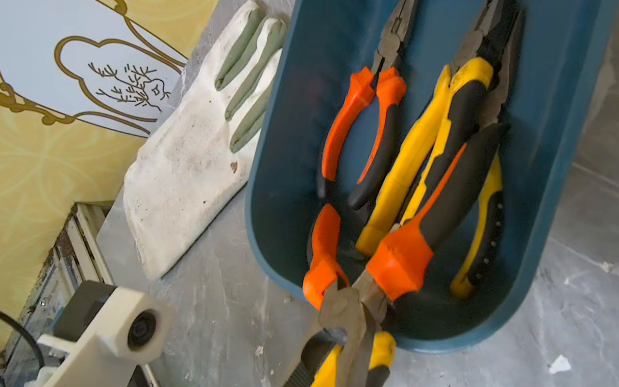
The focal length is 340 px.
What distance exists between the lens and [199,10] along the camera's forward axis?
1.372 feet

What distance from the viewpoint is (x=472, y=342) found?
0.135 m

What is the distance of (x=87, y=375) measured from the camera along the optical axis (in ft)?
0.523

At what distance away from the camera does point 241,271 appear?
0.300 meters

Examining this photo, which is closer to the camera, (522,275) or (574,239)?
(522,275)

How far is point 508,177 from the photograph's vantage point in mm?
191

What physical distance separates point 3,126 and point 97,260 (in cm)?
15.8

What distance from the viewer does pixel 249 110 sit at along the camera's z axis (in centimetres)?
31.1

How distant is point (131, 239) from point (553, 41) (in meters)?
0.417

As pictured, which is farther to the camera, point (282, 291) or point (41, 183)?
point (41, 183)

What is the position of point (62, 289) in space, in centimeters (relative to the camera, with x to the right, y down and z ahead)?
(-31.4, 11.7, 46.0)

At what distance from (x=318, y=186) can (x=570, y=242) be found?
0.510ft

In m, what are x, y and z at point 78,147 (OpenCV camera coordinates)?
(-0.273, -0.050, 0.437)

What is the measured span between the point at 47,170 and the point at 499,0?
1.593 ft

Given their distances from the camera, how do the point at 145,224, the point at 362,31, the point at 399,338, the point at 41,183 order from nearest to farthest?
the point at 399,338 → the point at 362,31 → the point at 145,224 → the point at 41,183

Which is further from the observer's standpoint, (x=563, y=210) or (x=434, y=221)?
(x=563, y=210)

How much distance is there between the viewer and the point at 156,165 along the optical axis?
373mm

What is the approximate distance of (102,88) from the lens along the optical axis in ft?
1.364

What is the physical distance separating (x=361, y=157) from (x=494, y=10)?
11.2cm

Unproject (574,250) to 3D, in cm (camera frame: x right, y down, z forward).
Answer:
(14.1, 2.8, 17.0)

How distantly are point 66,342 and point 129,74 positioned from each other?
32.8cm

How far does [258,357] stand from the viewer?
0.275 m

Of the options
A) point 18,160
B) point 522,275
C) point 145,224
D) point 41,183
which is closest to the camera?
point 522,275
